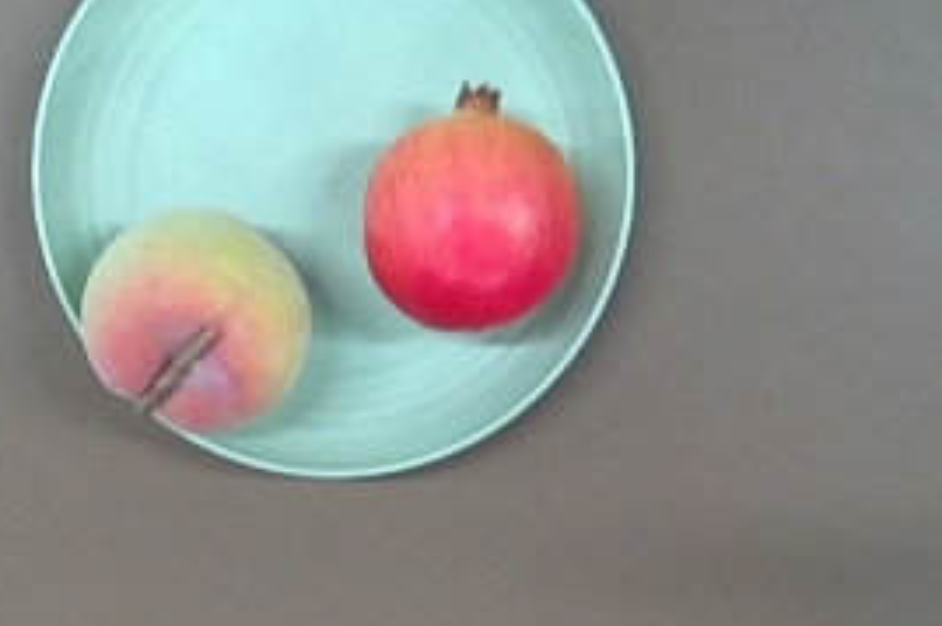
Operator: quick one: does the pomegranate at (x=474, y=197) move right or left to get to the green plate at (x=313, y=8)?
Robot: left
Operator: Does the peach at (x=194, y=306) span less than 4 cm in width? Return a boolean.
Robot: false
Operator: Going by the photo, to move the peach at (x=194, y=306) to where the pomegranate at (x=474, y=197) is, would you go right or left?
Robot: right
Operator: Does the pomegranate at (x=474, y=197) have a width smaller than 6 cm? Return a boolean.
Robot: false
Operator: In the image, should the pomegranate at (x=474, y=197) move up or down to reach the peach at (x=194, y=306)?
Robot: down
